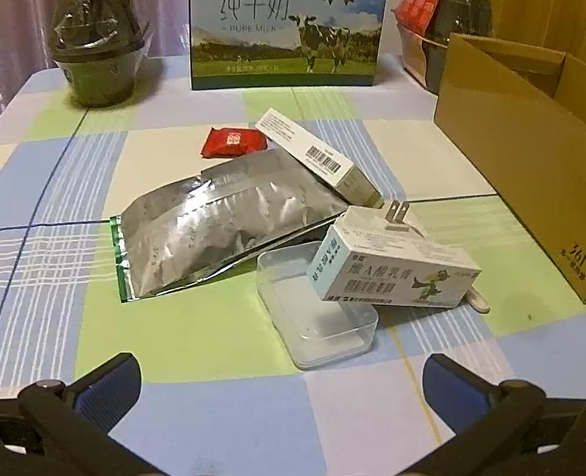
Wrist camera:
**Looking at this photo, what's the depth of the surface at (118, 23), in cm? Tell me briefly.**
The surface at (118, 23) is at a depth of 47.8 cm.

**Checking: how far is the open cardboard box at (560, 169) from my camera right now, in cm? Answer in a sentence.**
Looking through the camera, the open cardboard box at (560, 169) is about 34.4 cm away.

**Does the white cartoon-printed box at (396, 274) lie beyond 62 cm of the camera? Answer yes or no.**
no

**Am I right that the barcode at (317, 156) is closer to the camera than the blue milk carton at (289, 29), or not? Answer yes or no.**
yes

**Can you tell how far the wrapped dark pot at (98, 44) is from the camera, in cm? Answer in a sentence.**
Seen from the camera, the wrapped dark pot at (98, 44) lies at a depth of 47.3 cm.

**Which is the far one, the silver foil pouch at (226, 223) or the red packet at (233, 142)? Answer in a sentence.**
For the silver foil pouch at (226, 223) versus the red packet at (233, 142), the deeper object is the red packet.

